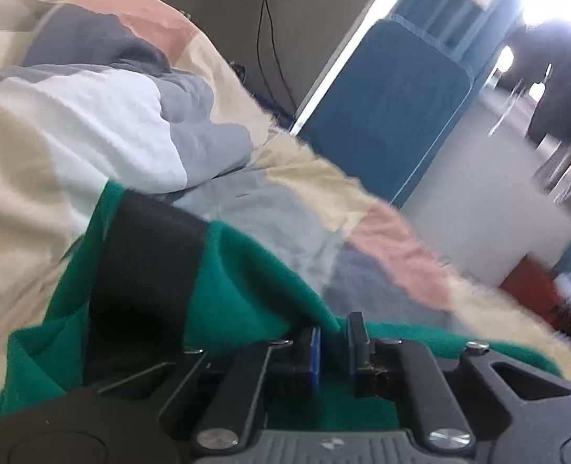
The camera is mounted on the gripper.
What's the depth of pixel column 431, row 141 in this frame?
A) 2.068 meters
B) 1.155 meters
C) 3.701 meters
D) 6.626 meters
B
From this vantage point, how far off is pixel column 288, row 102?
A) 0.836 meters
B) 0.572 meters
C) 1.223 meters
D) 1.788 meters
C
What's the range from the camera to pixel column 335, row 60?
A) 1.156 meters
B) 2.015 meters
A
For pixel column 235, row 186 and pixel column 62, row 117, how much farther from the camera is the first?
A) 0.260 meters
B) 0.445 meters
A
